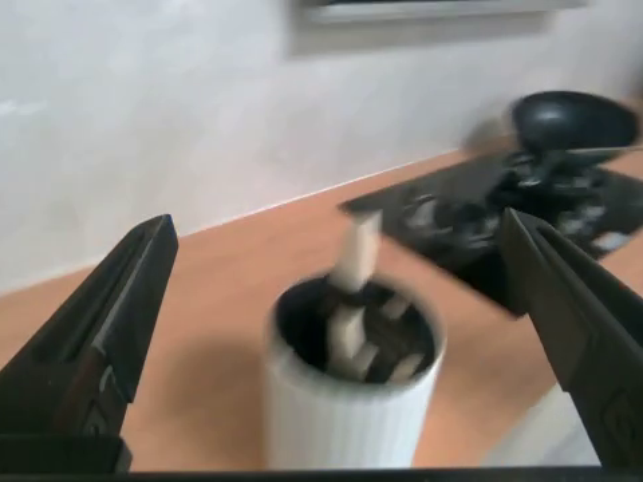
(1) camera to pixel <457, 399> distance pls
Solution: Maybe 21.0 inches.
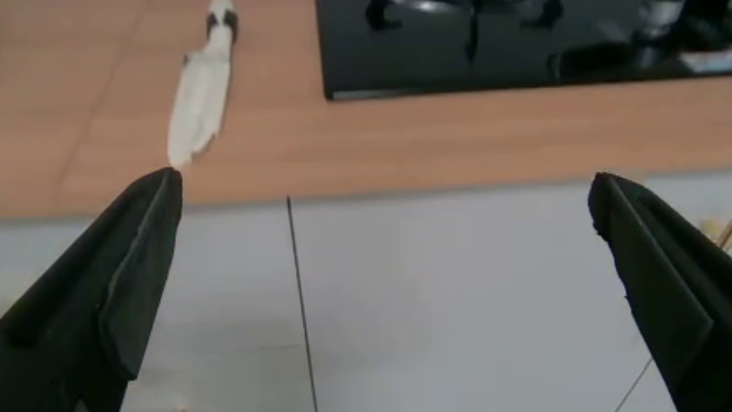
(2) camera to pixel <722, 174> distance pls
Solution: Maybe 16.7 inches.
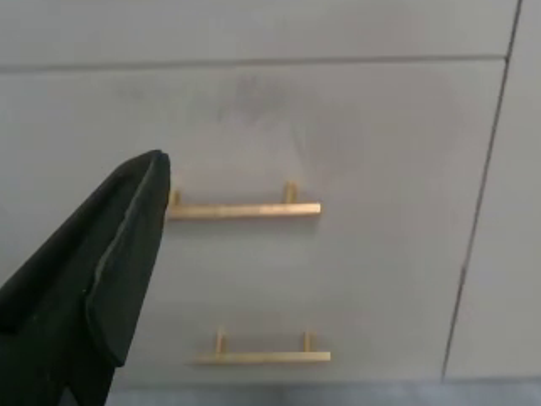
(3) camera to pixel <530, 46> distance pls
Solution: Maybe 12.8 inches.
